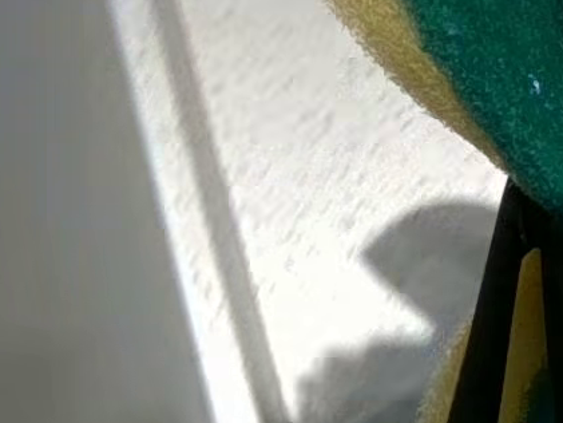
Is point x=215, y=277 less than 0.2 meters from the camera? (Y/N)
=> N
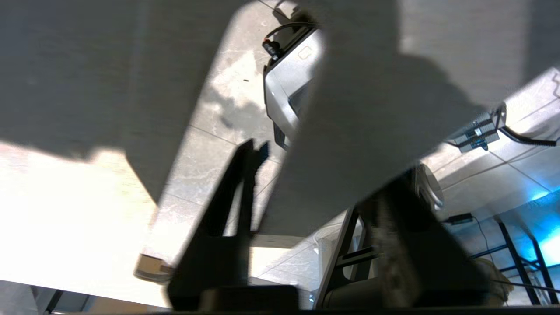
Is point x=504, y=238 less than 0.8 meters from the camera? (Y/N)
=> N
